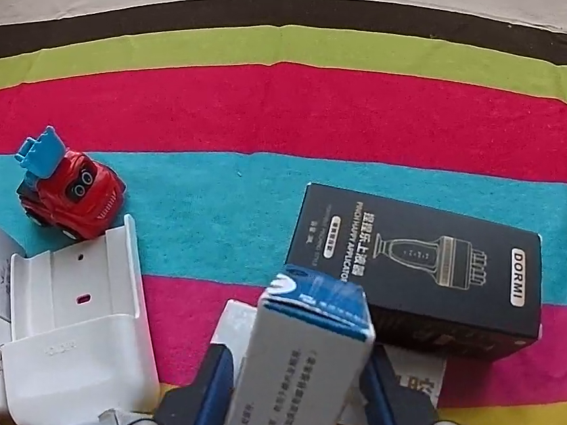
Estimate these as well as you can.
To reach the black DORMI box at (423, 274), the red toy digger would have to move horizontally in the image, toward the right.
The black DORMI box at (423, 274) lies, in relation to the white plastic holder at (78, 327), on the right side of it in the image.
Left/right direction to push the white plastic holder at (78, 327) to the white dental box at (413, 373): right.
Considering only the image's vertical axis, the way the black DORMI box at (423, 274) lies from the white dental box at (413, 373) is up.
